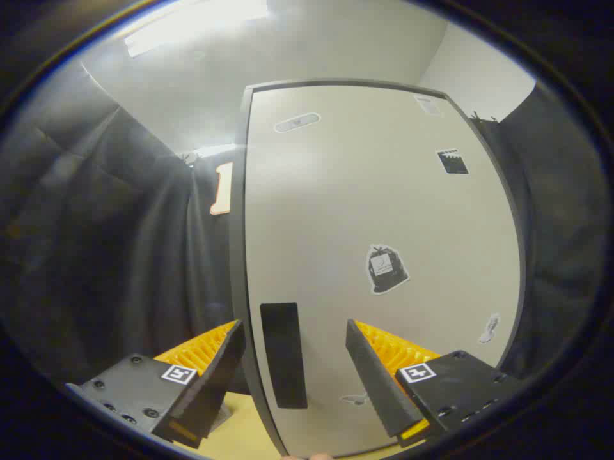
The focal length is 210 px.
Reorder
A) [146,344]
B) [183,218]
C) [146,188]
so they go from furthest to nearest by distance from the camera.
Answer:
[183,218], [146,188], [146,344]

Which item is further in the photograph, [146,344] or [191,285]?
[191,285]

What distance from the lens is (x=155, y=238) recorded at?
66.4cm

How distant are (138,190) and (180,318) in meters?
0.595

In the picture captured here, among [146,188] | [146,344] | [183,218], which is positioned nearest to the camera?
[146,344]

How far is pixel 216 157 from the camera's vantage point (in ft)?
3.611

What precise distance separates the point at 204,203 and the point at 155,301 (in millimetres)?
565

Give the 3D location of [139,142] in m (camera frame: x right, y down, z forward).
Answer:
(-0.649, -0.403, 0.546)

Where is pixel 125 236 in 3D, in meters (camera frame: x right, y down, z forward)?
(-0.632, 0.018, 0.525)

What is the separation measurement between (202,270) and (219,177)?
1.768 feet

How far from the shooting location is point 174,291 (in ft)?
2.213

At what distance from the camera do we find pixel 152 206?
68.4 centimetres

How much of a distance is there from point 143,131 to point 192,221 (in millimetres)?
534

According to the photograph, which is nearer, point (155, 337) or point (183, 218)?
point (155, 337)

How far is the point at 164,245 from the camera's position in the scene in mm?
709

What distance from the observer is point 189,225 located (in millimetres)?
848

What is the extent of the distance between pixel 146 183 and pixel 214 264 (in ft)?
1.597

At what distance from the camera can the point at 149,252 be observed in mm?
624

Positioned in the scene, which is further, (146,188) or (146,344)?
(146,188)

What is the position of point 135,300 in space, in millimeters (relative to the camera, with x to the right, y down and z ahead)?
(-594, 274, 505)

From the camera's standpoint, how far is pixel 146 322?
506 millimetres

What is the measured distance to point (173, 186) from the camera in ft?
2.716

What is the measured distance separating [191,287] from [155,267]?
178 millimetres
